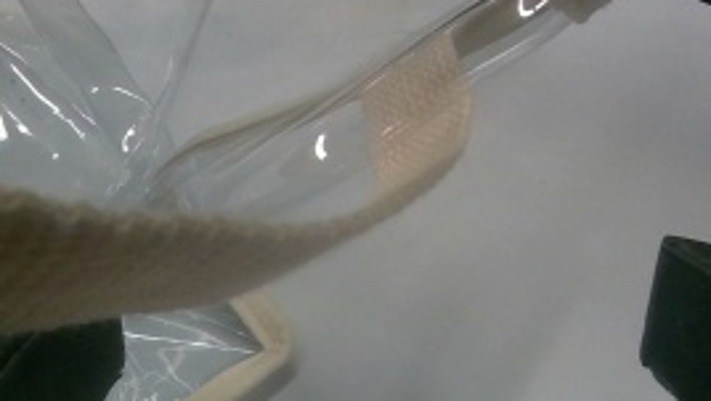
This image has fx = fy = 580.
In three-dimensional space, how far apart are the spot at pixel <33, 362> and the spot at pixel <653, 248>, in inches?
Measured in 3D, the distance from the spot at pixel <33, 362> to the spot at pixel <653, 248> is 10.1 inches.
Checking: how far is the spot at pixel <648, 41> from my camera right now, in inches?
The camera sees the spot at pixel <648, 41> at a depth of 17.1 inches.
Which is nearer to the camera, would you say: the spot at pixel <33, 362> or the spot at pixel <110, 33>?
Measured from the camera, the closer of the spot at pixel <33, 362> and the spot at pixel <110, 33> is the spot at pixel <33, 362>.
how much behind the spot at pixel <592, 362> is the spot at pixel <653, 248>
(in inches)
In this image, the spot at pixel <653, 248> is behind the spot at pixel <592, 362> by roughly 2.2 inches.
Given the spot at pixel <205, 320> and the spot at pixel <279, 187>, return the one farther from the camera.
Out of the spot at pixel <205, 320> and the spot at pixel <279, 187>, the one further from the camera is the spot at pixel <279, 187>.
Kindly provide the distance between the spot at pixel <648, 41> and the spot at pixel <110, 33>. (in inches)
The vector from the spot at pixel <648, 41> to the spot at pixel <110, 33> has a length of 14.5 inches.
